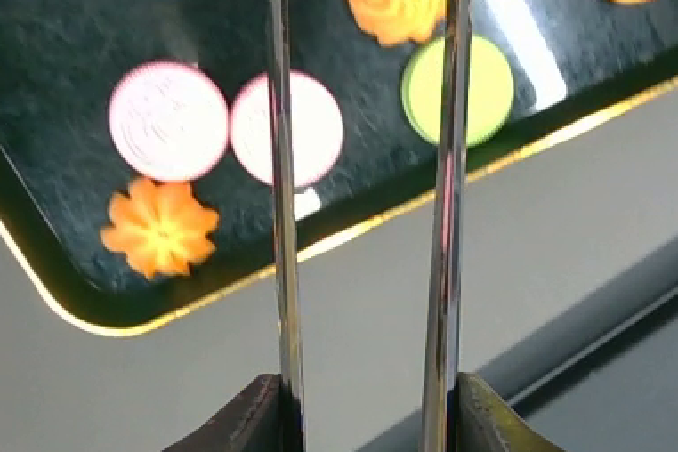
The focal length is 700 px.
Q1. If this photo were flipped vertically, which side would the orange flower located at (157, 226) be on, left or right?
A1. left

Q2. Plotting raw top-origin pixel (x, y) centers on a standard y-up chart, which point sits nearer the chart's top, the orange flower located at (157, 226) or the green round located at (483, 88)?
A2. the orange flower

Q3. Splitting the image down the middle, would the right piece hold less or more of the orange flower located at (157, 226) than the left piece?
A3. less

